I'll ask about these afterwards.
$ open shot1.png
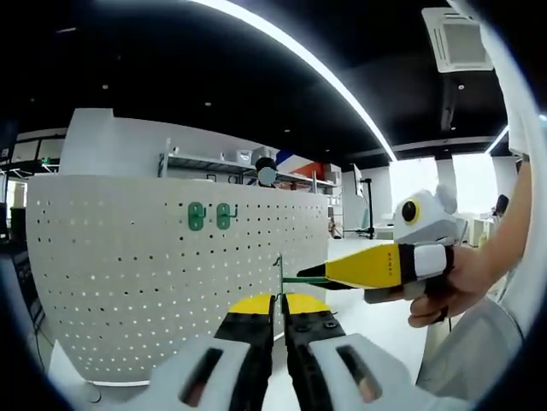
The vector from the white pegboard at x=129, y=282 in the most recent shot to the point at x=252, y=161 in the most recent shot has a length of 2.81 m.
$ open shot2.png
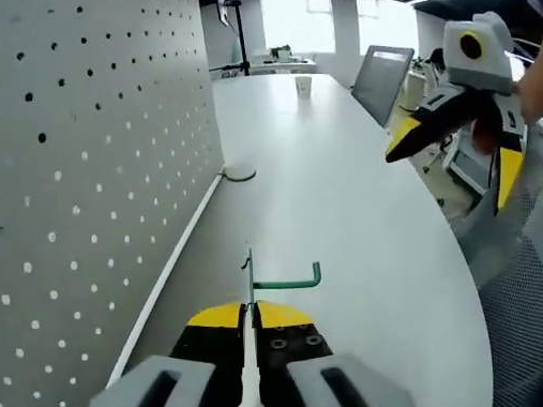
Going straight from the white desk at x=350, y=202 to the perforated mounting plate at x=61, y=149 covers 0.32 m.
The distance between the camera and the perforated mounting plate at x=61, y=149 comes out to 0.09 m.
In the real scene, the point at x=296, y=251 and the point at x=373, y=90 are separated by 0.89 m, point to point.
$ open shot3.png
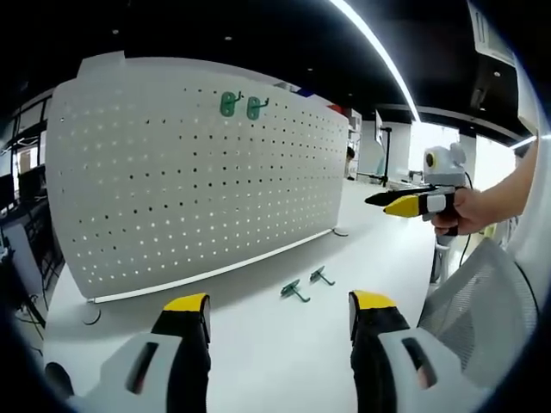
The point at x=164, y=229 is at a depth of 0.25 m.
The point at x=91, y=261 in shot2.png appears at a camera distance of 0.12 m.
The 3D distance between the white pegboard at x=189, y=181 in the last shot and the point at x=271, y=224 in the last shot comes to 0.20 m.
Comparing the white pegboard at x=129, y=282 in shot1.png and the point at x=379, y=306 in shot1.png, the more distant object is the point at x=379, y=306 in shot1.png.
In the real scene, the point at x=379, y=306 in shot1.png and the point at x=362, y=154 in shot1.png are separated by 4.91 m, point to point.
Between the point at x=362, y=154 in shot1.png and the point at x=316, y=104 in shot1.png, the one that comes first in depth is the point at x=316, y=104 in shot1.png.
